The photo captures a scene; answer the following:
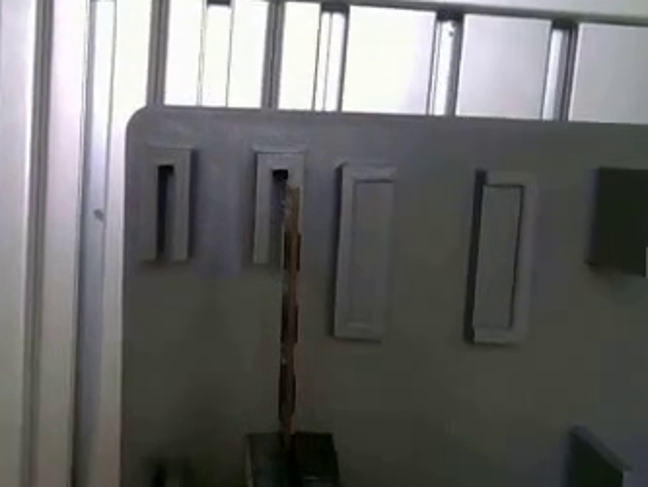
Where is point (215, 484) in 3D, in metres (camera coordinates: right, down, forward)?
(-0.039, 0.086, 0.272)

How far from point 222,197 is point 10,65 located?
0.285 feet

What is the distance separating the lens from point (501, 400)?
28.1 cm

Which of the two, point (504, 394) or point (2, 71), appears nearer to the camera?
point (2, 71)

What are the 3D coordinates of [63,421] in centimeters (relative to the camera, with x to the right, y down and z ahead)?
(-9.5, 6.5, 27.1)

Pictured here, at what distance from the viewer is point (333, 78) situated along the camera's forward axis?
268mm

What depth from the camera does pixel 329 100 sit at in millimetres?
268

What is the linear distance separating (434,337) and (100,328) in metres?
0.119

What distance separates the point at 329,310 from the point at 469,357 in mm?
52

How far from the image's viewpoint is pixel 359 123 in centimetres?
26.3

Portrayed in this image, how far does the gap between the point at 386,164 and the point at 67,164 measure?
4.35 inches

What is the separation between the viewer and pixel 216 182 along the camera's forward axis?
0.260 m

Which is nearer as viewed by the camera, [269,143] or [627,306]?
[269,143]

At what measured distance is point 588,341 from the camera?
282mm

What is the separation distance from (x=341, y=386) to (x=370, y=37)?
121mm

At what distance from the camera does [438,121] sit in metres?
0.266

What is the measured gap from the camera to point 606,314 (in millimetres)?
282

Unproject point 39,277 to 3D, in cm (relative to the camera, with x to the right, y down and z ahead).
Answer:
(-10.1, 1.2, 26.5)

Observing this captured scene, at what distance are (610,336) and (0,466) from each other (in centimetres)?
22.5

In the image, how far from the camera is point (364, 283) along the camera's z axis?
26.4cm
